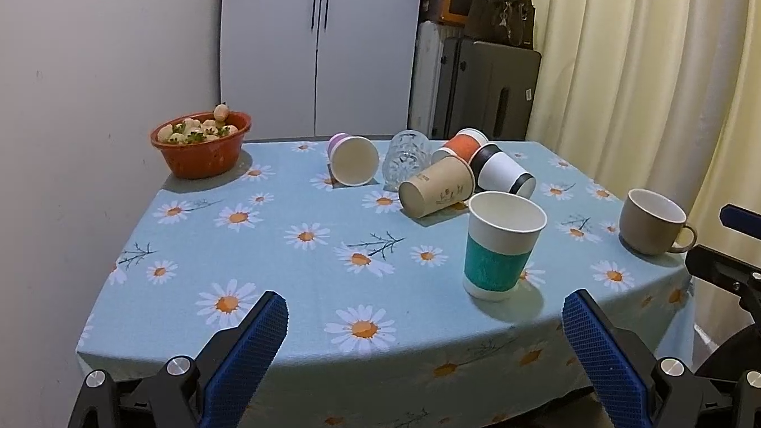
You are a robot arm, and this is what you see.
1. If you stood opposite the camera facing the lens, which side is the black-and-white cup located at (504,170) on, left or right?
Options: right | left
left
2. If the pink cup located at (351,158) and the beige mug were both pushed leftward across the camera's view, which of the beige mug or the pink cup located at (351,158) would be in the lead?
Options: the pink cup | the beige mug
the pink cup
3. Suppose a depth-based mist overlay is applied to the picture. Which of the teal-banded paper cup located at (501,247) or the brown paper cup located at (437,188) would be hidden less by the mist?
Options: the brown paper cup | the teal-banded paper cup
the teal-banded paper cup
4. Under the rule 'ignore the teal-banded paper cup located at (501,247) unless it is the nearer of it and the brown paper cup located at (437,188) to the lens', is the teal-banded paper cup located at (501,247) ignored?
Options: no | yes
no
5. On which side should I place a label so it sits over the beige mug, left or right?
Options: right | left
right
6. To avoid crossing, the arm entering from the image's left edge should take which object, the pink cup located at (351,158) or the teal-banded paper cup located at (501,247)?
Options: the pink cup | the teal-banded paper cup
the pink cup
